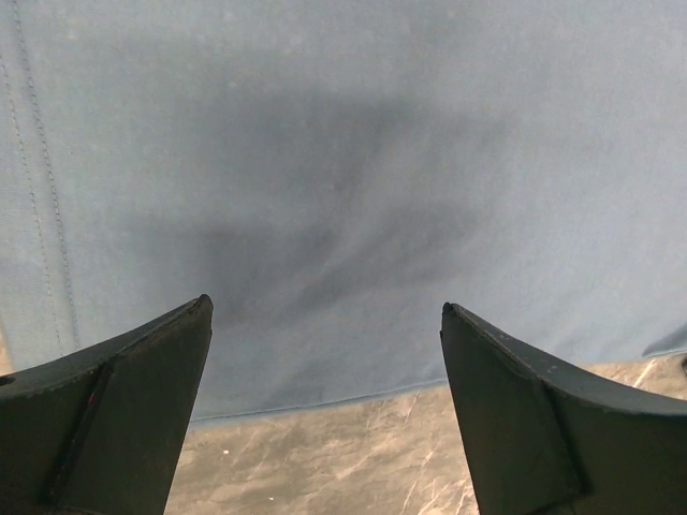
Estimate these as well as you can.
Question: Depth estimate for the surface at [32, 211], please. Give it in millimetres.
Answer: Somewhere near 150mm.

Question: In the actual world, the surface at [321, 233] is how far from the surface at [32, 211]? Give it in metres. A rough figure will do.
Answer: Looks like 0.11m.

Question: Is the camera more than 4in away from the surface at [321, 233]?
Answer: Yep

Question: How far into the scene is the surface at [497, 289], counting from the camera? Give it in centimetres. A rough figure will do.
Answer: I'd estimate 22cm.

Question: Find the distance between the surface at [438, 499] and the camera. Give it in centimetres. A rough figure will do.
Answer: Somewhere near 27cm.

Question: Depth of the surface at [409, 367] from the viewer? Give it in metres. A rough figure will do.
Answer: 0.22m, roughly.

